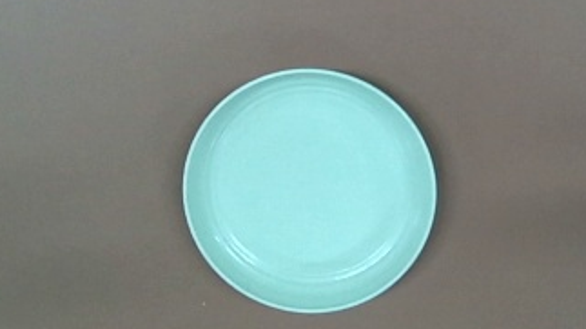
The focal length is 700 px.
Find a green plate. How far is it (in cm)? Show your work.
Position in the image: (309, 191)
Edges: (184, 191), (436, 191)
Span in pixels = 436 - 184 = 252 px
Actual span ~ 19.9 cm
Distance = focal length * actual span / span in pixels = 700 * 19.9 / 252 = 55.3 cm
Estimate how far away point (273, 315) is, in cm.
59.8
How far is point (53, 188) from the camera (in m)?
0.58
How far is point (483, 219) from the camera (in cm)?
57.6
